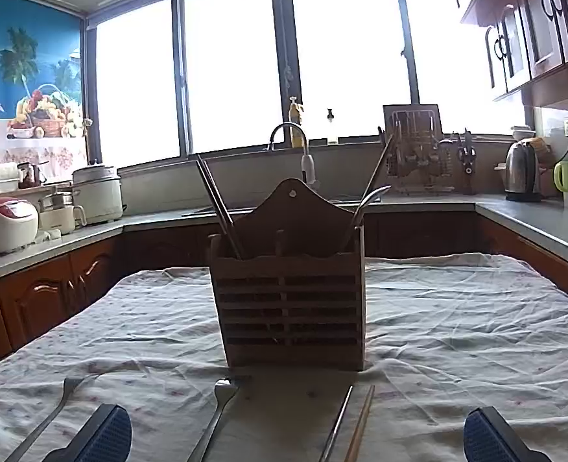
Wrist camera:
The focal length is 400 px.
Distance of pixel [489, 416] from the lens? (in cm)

roughly 9.0 cm

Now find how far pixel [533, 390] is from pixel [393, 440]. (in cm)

roughly 14.1 cm

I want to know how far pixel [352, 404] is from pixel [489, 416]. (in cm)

roughly 23.6 cm

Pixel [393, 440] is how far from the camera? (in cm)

roughly 25.1 cm

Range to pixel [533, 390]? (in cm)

roughly 27.5 cm

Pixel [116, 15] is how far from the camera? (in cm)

roughly 224.7 cm

